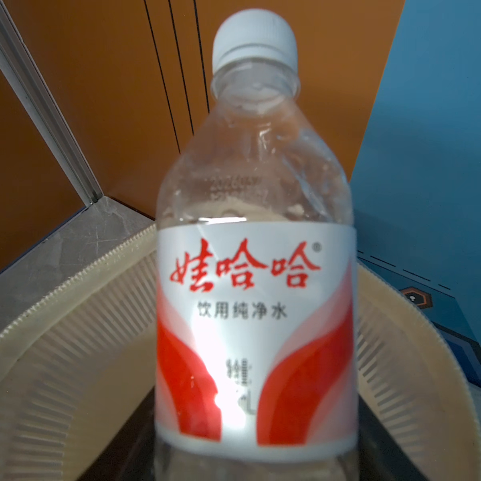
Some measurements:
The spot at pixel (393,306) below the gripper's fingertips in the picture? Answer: no
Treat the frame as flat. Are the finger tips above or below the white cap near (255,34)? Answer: below
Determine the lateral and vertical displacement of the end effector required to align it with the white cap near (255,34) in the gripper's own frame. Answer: right by 0.2 cm / up by 10.3 cm
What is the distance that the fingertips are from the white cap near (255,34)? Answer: 11.4 cm
